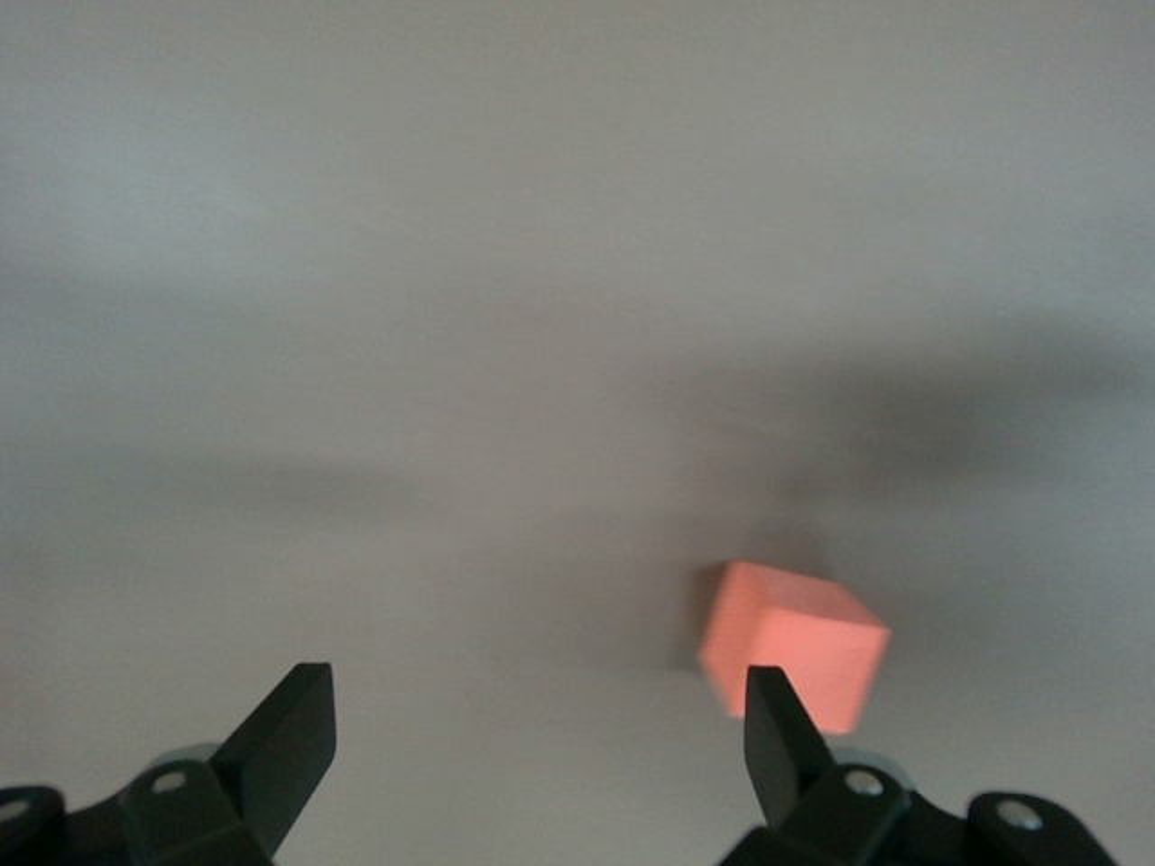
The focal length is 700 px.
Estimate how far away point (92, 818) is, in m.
0.105
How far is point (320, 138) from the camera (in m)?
0.327
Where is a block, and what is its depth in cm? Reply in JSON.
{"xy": [793, 643], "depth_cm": 32.7}
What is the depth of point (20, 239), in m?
0.325
